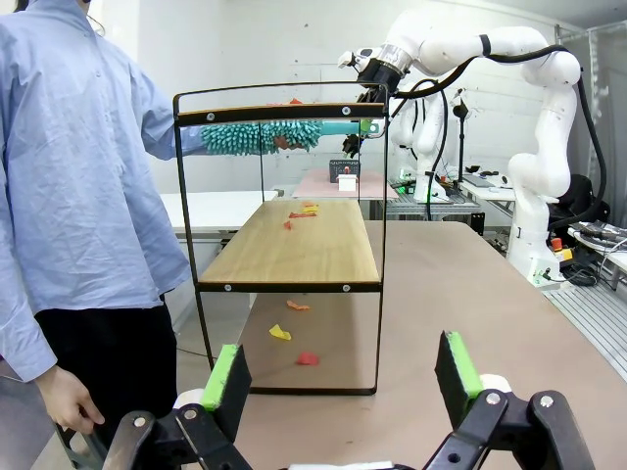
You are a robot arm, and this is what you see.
**Question:** What depth does the camera see the surface at column 36, row 73 at? Give it in cm.
**Answer:** 33.9 cm

**Question:** What depth does the camera see the surface at column 236, row 70 at? Give it in cm.
**Answer:** 329.0 cm

**Question:** What depth does the camera see the surface at column 182, row 42 at? Give it in cm.
**Answer:** 217.8 cm

**Question:** What depth does the camera see the surface at column 400, row 314 at? Give it in cm.
**Answer:** 60.8 cm

**Question:** What depth does the camera see the surface at column 356, row 342 at? Give it in cm.
**Answer:** 53.4 cm

**Question:** What depth does the camera see the surface at column 229, row 363 at? Give it in cm.
**Answer:** 11.8 cm

